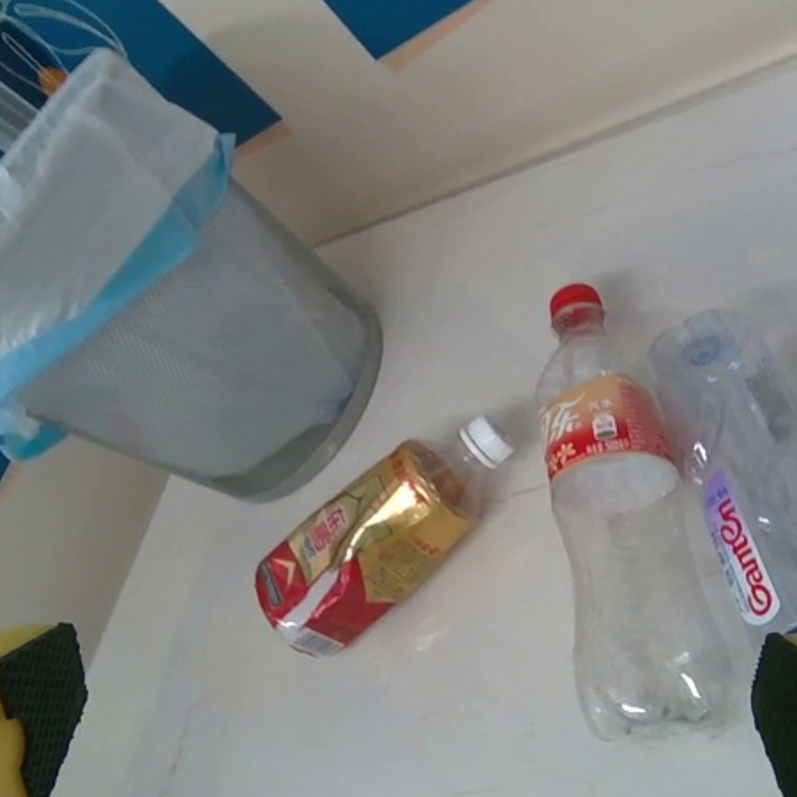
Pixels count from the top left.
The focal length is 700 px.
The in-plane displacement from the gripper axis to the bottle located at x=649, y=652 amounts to 9 cm right and 14 cm down.
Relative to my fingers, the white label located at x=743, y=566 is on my right.
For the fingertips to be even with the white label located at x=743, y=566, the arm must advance 14 cm.
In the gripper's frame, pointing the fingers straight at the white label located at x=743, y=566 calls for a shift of 13 cm right and 10 cm down.
